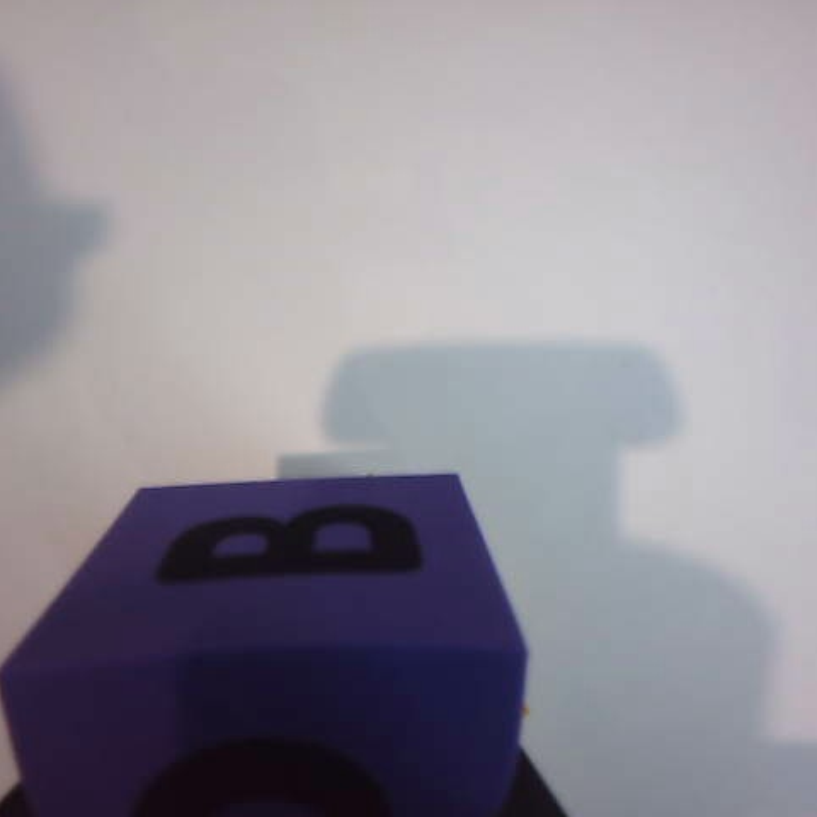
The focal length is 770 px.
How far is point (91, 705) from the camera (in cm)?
7.8
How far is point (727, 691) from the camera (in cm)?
17.5
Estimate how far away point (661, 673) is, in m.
0.178
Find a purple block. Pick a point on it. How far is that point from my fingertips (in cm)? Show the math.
Where the fingertips would meet: at (303, 707), depth ≈ 9.6 cm
Purple block: at (271, 656), depth ≈ 7.9 cm
Forward = object depth - fingertip depth = 7.9 - 9.6 = -1.7 cm
Right of the fingertips ≈ -0.2 cm
Down from the fingertips ≈ -1.2 cm
Straight-line distance = √(forward² + right² + down²) = √((-1.7)² + (-0.2)² + (-1.2)²) = 2.1 cm
